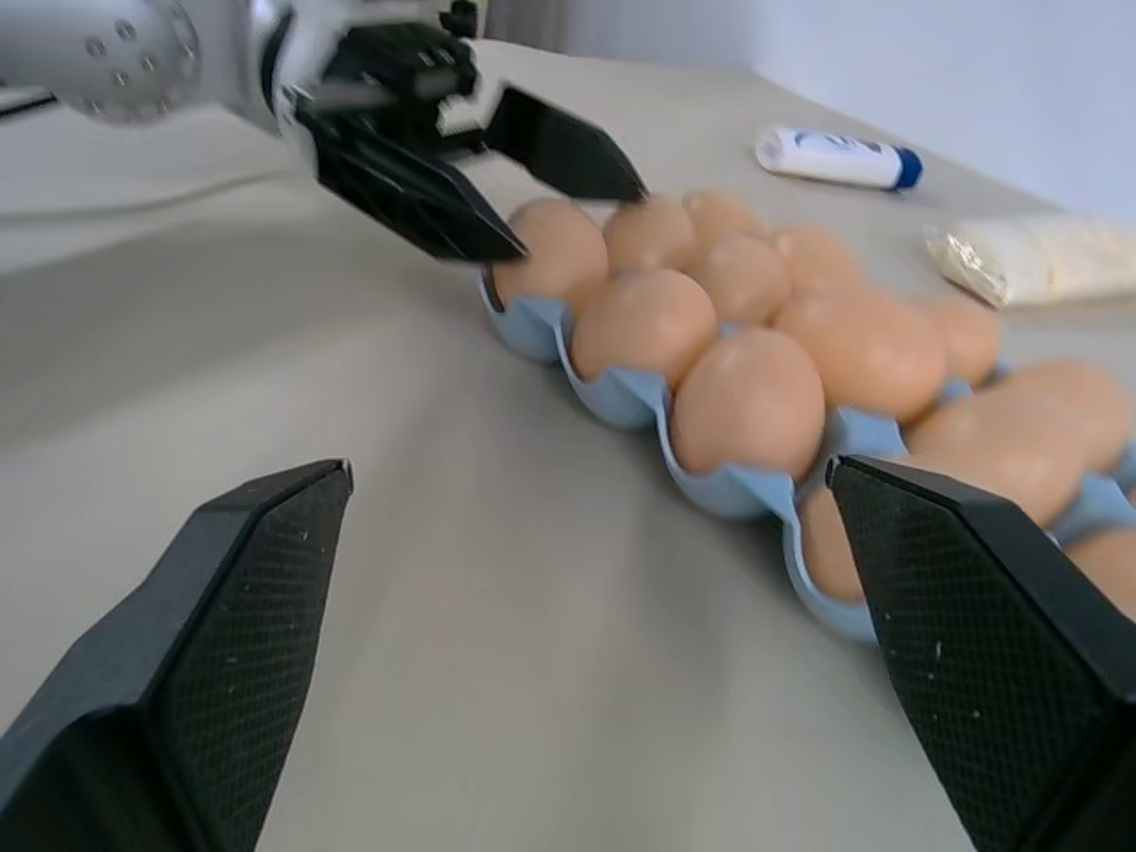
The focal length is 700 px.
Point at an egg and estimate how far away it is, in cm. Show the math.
Location: (751, 398)
Endpoints: (676, 399), (825, 405)
Apparent span = sqrt((825 - 676)^2 + (405 - 399)^2) = 149 px
Real span ≈ 4.2 cm
Depth = focal length * real span / apparent span = 700 * 4.2 / 149 = 19.7 cm
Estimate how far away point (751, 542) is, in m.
0.211
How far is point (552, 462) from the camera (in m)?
0.224
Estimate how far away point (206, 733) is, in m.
0.061
